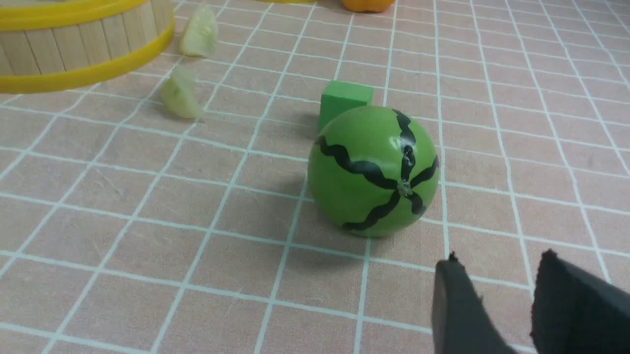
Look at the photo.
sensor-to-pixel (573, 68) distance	456 millimeters
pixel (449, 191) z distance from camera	317 millimeters
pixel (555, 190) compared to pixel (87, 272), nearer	pixel (87, 272)
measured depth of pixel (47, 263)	258 millimeters
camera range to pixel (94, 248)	268 millimeters
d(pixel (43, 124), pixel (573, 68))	490 millimeters
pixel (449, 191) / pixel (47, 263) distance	259 millimeters
